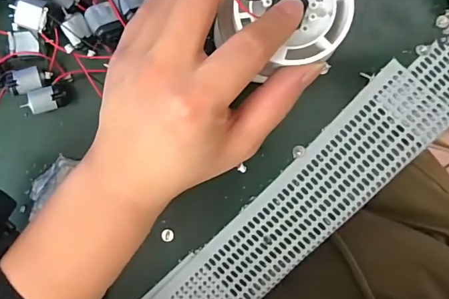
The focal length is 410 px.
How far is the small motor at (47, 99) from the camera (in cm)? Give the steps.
Endpoints: (21, 107), (67, 94)
Real span ≈ 3.1 cm
Apparent span = √((67 - 21)² + (107 - 94)²) = 48 px
Distance from the camera = focal length × real span / apparent span = 410 × 3.1 / 48 = 26.5 cm
